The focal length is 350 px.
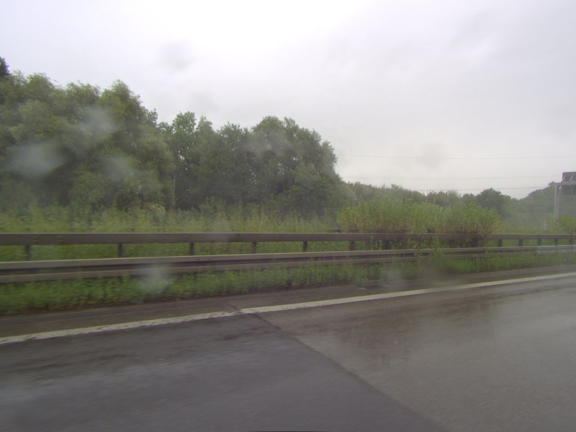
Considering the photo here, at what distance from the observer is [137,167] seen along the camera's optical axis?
32.3 m

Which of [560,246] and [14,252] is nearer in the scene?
[14,252]

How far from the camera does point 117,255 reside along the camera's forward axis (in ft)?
19.9

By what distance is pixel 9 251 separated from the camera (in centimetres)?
594

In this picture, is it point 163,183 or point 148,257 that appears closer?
point 148,257

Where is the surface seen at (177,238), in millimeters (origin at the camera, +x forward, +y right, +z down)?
(6747, -2100, 417)

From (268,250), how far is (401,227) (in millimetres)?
4275

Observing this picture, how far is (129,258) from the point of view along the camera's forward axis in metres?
6.15

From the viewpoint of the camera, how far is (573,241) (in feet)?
46.2

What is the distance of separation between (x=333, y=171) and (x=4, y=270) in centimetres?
4502

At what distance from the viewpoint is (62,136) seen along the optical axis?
28.3 metres

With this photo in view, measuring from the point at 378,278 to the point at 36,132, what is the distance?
30.0 m

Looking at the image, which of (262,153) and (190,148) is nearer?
(262,153)

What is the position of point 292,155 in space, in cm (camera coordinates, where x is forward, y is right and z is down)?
(4283, 53, -704)

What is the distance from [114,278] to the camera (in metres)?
6.09

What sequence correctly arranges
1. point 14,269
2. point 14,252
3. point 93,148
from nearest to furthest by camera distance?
point 14,269 → point 14,252 → point 93,148

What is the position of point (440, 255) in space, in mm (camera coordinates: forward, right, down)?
(9817, 4256, 1049)

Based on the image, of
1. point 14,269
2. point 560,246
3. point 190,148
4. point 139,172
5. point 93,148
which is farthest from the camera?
point 190,148

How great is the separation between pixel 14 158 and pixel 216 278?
31.5 meters

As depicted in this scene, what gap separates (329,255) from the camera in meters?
7.95

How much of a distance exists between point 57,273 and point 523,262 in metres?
13.5

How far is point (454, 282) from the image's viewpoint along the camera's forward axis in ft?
27.7

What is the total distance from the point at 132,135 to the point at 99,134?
602 centimetres
